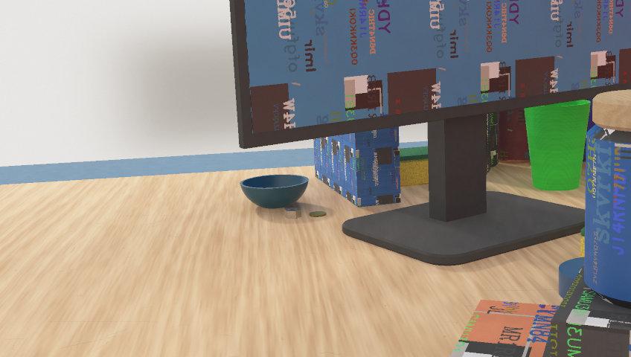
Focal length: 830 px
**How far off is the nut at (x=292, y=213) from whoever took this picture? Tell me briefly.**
Roughly 901 mm from the viewpoint.

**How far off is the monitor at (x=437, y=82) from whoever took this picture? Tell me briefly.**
Roughly 773 mm from the viewpoint.

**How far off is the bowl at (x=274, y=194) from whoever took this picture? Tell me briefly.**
Roughly 930 mm from the viewpoint.

